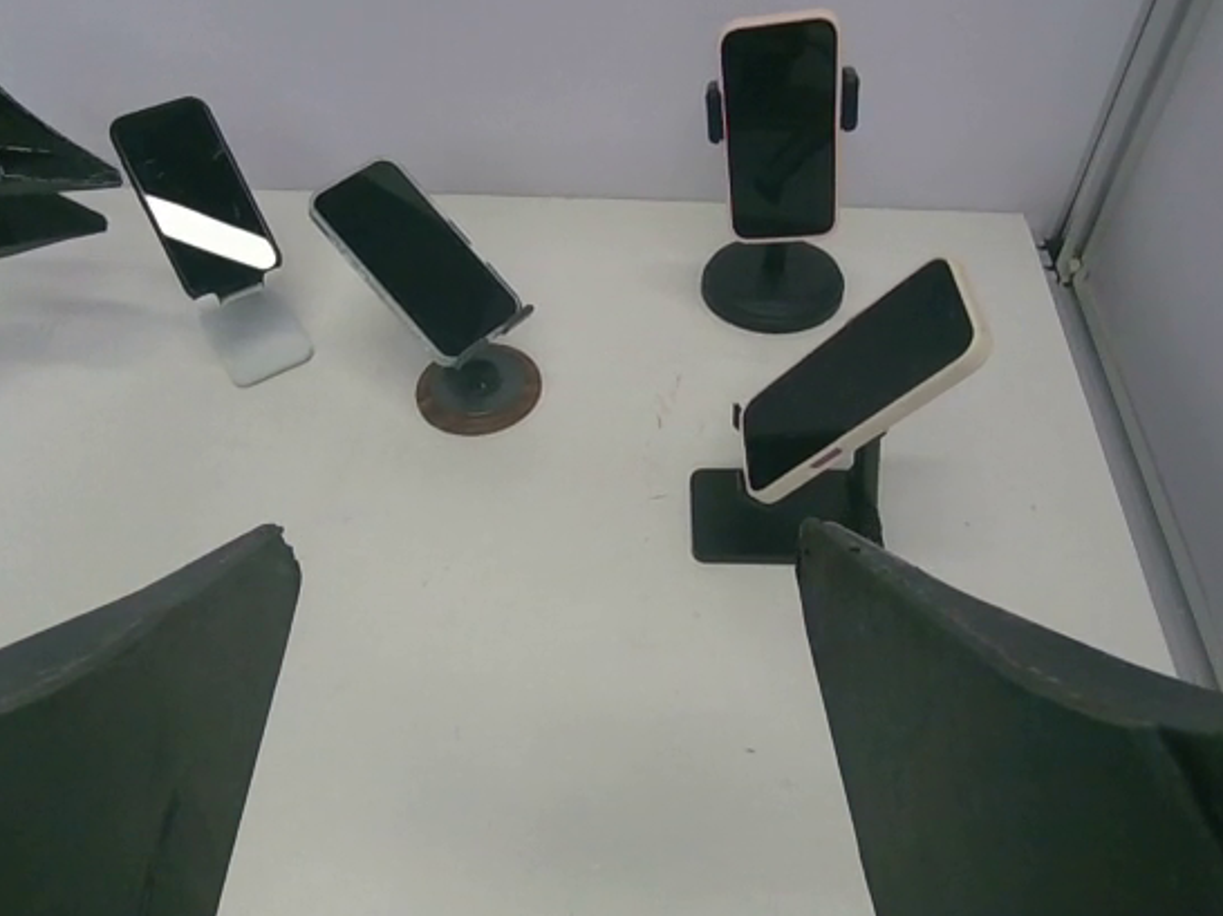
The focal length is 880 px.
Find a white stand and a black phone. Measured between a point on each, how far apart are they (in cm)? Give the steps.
White stand: pixel (254, 330), depth ≈ 72.5 cm
Black phone: pixel (408, 251), depth ≈ 58.6 cm
Offset across the image ≈ 15.6 cm
Depth offset = 72.5 − 58.6 = 13.9 cm
Total distance = √(offset across the image² + depth offset²) = √(15.6² + 13.9²) = 20.9 cm
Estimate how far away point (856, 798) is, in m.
0.121
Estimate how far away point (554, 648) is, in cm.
50.2
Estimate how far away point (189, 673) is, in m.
0.107
